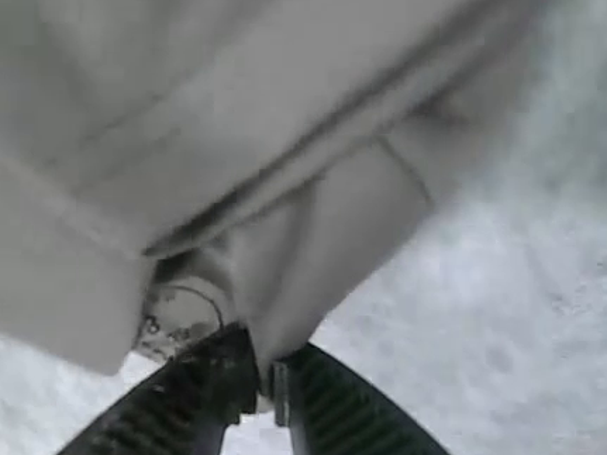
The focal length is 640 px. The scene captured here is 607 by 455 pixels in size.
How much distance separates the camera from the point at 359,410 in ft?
0.348

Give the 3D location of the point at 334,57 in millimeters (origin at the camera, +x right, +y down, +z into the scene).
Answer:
(5, -29, 112)

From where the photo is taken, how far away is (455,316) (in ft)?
0.542

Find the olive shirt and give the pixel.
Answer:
(176,142)

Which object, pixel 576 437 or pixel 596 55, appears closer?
pixel 596 55

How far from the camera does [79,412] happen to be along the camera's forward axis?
0.721ft

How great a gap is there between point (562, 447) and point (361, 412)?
0.125 m

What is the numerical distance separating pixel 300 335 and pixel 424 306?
46 millimetres

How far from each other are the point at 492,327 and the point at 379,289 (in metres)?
0.032

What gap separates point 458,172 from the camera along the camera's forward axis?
0.132 m

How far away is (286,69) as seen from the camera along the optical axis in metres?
0.115

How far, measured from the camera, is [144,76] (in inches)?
4.80

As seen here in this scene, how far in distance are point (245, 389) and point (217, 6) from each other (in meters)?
0.071

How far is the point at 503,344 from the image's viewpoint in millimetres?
170

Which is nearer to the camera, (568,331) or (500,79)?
(500,79)

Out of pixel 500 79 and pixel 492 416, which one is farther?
pixel 492 416

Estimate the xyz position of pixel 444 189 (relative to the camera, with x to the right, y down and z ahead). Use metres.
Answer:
(0.029, -0.008, 0.134)

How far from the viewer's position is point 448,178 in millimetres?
132
